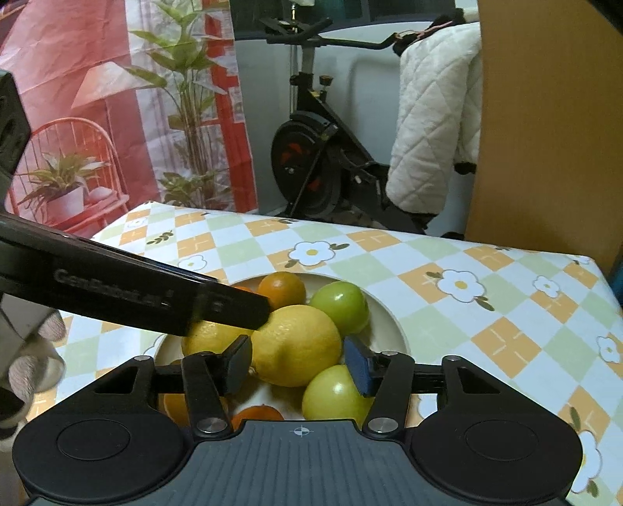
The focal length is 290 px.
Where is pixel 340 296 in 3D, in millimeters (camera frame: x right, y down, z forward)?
(31, 18, 215)

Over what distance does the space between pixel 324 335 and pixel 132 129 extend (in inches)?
37.51

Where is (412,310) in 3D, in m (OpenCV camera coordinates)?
(0.109, 0.036, 0.261)

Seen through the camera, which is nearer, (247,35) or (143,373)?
(143,373)

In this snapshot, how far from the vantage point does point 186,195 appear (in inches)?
39.33

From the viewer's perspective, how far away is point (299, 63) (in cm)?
129.0

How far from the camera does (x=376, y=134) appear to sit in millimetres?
1199

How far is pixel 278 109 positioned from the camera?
4.559ft

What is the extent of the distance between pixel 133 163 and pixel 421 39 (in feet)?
3.221

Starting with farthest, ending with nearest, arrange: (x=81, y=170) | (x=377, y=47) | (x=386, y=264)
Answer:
(x=377, y=47) > (x=81, y=170) > (x=386, y=264)

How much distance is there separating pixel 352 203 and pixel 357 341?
3.754ft

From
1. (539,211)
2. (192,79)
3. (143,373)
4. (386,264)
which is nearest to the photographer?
(143,373)

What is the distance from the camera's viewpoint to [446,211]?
3.329 ft

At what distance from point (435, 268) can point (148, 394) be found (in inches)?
12.40

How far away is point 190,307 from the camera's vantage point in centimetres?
10.4

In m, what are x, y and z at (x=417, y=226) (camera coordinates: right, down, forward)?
(0.424, -0.162, 0.967)

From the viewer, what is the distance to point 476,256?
0.318m

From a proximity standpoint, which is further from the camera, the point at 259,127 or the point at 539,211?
the point at 259,127

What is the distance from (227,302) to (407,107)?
2.269ft

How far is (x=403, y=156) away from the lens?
63.7cm

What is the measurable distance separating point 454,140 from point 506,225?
250 millimetres

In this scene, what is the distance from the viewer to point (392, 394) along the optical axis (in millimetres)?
71

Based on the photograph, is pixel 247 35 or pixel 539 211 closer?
pixel 539 211
